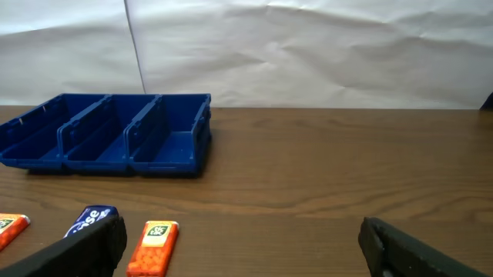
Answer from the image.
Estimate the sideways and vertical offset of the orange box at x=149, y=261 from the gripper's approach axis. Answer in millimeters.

left: 96 mm, then down: 149 mm

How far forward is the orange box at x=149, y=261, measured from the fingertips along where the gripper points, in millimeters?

around 87 mm

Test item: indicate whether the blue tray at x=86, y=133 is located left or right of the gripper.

left

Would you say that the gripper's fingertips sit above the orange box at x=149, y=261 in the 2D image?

yes

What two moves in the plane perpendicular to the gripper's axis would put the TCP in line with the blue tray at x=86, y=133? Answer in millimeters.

left: 260 mm, then down: 107 mm

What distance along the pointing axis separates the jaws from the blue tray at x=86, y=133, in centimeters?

around 28 cm

